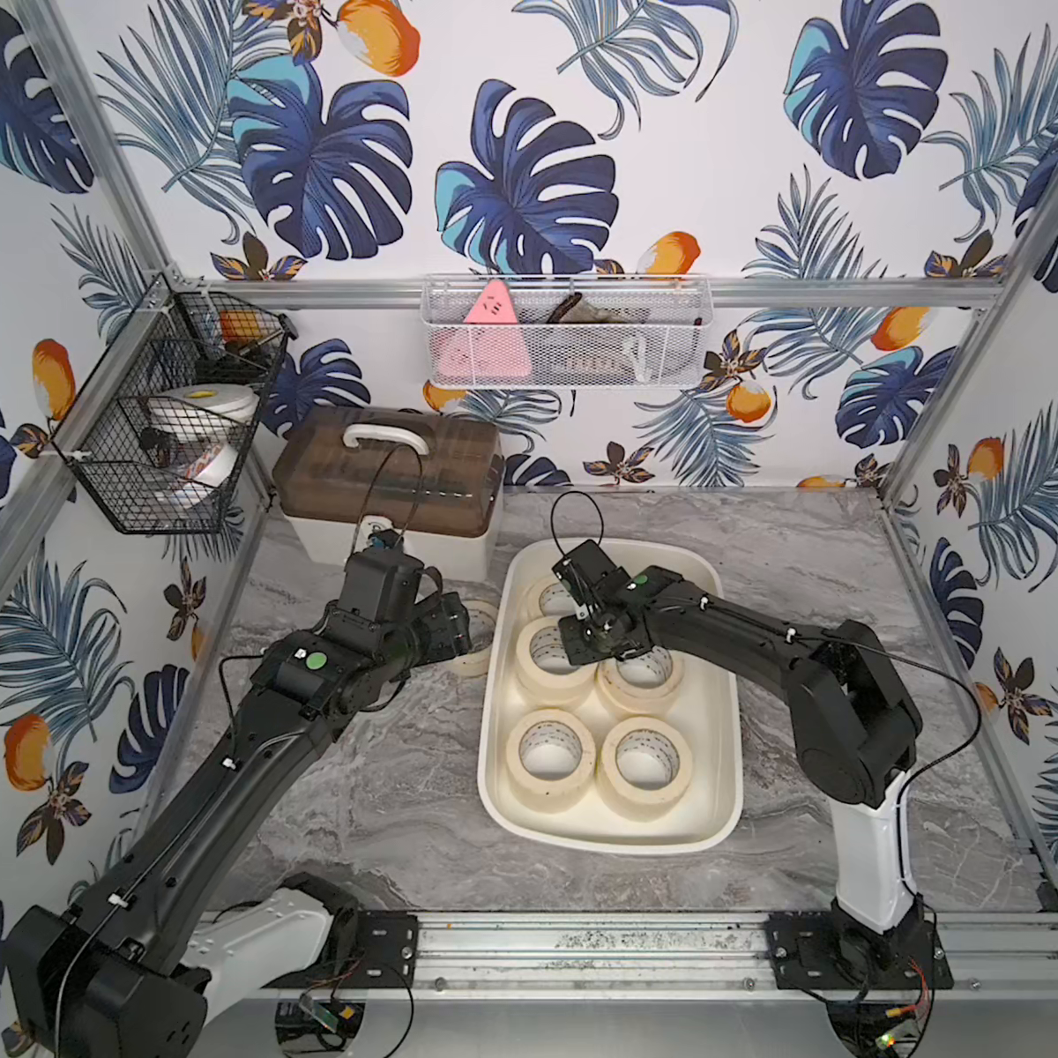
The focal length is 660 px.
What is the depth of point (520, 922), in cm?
78.6
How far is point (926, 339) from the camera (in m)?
1.018
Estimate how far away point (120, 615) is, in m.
0.868
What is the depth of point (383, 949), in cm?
75.5
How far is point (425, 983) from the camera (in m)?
0.743
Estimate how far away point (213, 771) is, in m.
0.457
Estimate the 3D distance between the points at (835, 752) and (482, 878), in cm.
48.8
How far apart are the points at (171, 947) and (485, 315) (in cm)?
77.4
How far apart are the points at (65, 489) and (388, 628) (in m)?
0.422
